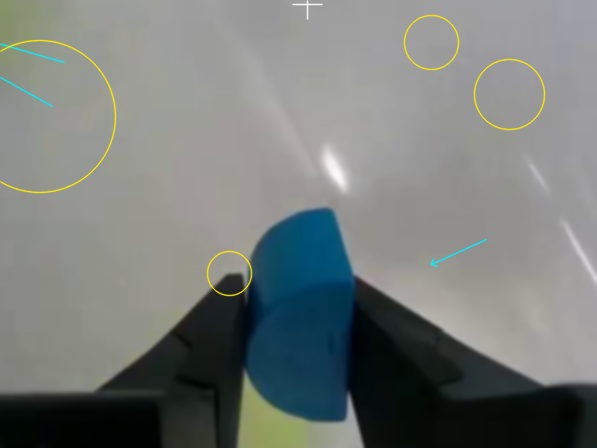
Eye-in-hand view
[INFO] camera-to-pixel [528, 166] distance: 17.7 centimetres
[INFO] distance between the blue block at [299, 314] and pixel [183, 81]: 15.1 centimetres
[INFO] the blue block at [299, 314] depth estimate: 9.0 centimetres
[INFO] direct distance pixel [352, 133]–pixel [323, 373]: 11.8 centimetres
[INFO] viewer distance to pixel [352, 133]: 19.1 centimetres
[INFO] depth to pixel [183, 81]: 20.5 centimetres
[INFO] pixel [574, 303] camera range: 18.0 centimetres
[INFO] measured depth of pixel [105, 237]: 22.6 centimetres
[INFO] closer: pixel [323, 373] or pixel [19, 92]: pixel [323, 373]
